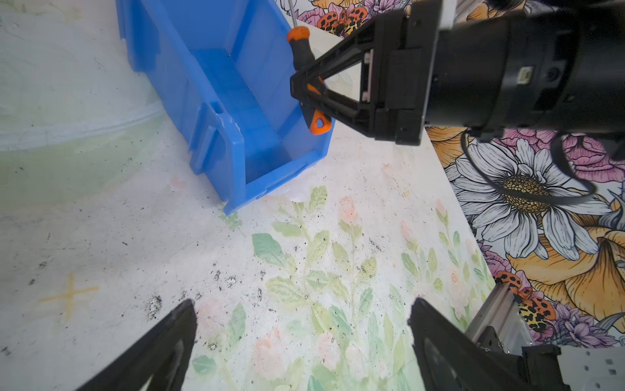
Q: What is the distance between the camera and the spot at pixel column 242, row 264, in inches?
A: Roughly 10.1 in.
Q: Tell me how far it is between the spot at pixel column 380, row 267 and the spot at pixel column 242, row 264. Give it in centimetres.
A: Approximately 23.9 cm.
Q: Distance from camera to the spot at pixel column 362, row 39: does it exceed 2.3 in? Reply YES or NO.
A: YES
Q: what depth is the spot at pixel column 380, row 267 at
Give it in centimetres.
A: The spot at pixel column 380, row 267 sits about 37.6 cm away.
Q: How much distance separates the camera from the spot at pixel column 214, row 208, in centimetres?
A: I'd say 26.2 cm.
